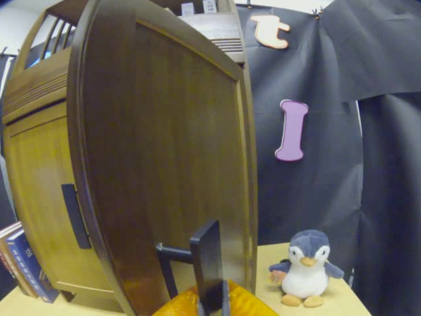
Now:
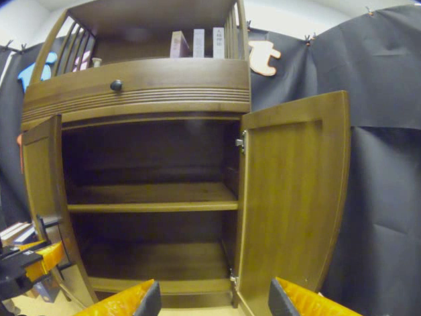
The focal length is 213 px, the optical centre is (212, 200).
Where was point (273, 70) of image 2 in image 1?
[284, 43]
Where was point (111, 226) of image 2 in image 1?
hidden
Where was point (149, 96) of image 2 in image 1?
hidden
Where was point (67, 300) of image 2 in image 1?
[66, 301]
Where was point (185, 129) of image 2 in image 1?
hidden
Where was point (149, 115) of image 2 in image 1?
hidden
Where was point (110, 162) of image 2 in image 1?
hidden
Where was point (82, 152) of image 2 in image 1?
hidden
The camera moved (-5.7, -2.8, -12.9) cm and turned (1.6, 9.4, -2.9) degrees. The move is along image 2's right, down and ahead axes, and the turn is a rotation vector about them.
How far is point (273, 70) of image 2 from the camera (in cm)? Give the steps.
In image 1: (284, 43)
Lens distortion: too large to triangulate
Depth by eye ≈ 89.4 cm
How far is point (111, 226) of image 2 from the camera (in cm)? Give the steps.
In image 1: hidden, so can't triangulate
Depth by eye ≈ 83.7 cm
